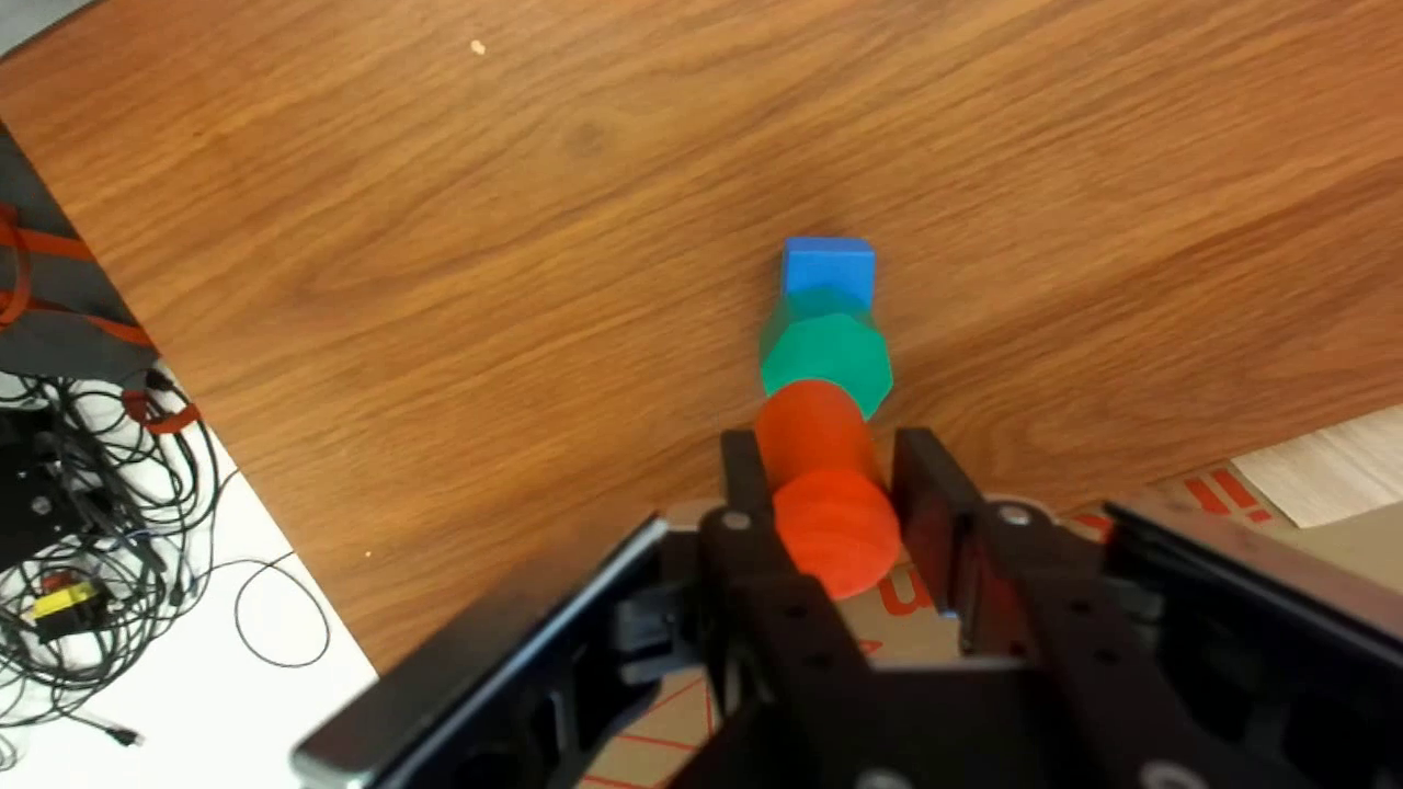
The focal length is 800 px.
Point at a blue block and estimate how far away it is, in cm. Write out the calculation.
Location: (825, 261)
Opposite edges: (783, 262), (873, 275)
Size in pixels = √((873 - 783)² + (275 - 262)²) = 91 px
Physical size ≈ 3.0 cm
Depth = focal length · physical size / size in pixels = 800 · 3.0 / 91 = 26.4 cm
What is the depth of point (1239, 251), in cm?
30.1
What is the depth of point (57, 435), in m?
1.190
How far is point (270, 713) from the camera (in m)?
1.383
